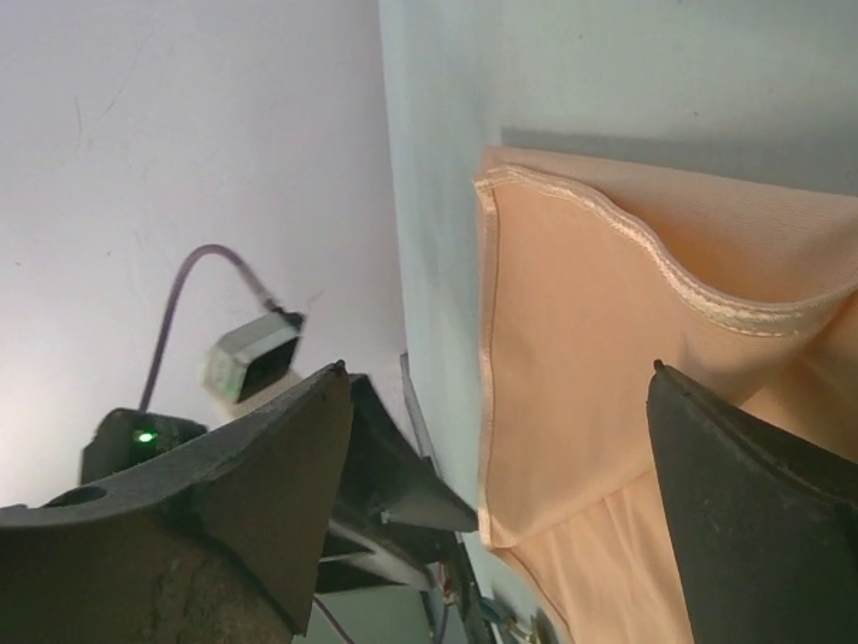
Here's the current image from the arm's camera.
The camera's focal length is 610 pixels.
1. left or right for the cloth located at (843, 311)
Right.
